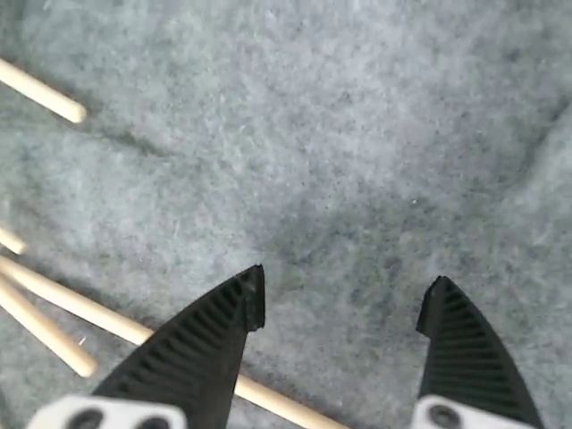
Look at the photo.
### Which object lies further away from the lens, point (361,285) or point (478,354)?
Point (361,285).

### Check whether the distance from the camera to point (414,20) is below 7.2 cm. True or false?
False.

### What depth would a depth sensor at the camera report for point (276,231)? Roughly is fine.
13 cm.

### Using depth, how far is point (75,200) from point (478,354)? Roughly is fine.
12 cm.

